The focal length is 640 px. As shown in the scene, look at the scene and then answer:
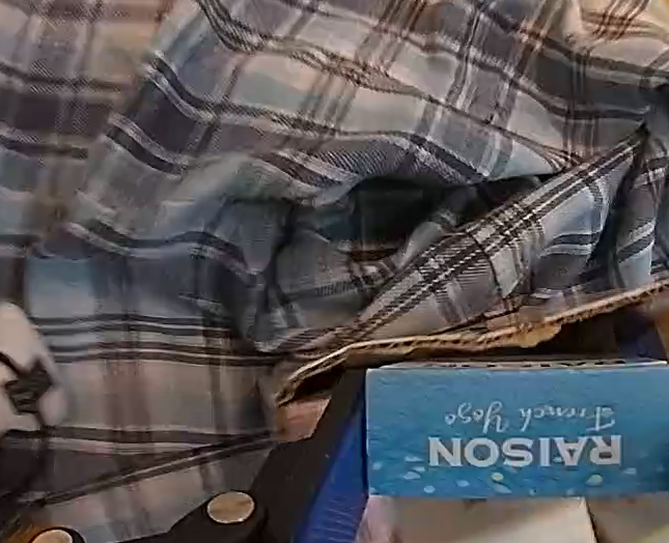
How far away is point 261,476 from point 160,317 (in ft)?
0.495

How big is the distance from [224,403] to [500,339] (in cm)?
11.9

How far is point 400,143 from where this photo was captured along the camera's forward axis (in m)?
0.209

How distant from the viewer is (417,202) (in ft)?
0.815

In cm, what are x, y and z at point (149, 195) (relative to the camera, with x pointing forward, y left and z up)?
(20.6, 6.3, 2.4)

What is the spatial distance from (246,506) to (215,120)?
16.8cm

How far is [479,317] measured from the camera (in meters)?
0.235

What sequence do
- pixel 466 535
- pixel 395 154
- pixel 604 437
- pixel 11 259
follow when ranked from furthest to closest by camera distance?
pixel 11 259 > pixel 395 154 > pixel 466 535 > pixel 604 437

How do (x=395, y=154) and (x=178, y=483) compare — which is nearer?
(x=395, y=154)

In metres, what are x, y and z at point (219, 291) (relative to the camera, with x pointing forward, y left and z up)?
(0.226, 0.042, -0.007)

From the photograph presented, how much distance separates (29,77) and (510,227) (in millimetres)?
209

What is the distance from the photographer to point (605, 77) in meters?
0.232

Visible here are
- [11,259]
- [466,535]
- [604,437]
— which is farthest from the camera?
[11,259]

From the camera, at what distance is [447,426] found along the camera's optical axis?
104 millimetres

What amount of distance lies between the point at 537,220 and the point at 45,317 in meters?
0.190

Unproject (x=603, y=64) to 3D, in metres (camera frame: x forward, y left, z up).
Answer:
(0.231, -0.106, 0.084)

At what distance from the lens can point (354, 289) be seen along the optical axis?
22.8 cm

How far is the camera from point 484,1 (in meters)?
0.254

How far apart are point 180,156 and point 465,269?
11.0 cm

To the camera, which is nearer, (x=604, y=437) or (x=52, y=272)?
(x=604, y=437)

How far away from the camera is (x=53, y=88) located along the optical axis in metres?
0.244

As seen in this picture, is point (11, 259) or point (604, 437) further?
point (11, 259)

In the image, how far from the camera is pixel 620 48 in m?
0.233
